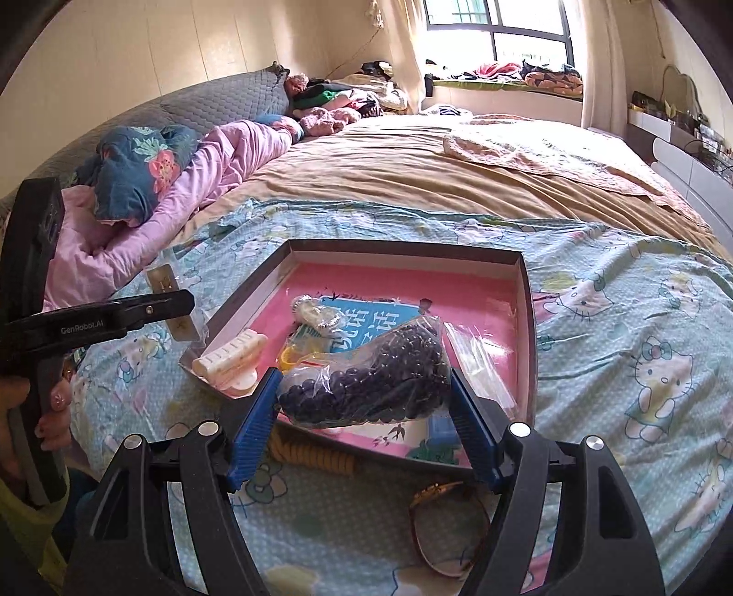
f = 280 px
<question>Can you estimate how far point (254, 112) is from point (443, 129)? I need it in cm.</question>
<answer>126.8 cm</answer>
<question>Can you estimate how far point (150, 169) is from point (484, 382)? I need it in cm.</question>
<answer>75.7 cm</answer>
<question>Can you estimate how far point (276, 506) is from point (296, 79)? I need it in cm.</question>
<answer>238.4 cm</answer>
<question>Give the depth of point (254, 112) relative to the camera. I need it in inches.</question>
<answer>56.8 in</answer>
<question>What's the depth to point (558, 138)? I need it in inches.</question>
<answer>29.1 in</answer>
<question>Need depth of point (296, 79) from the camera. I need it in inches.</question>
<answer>63.0 in</answer>
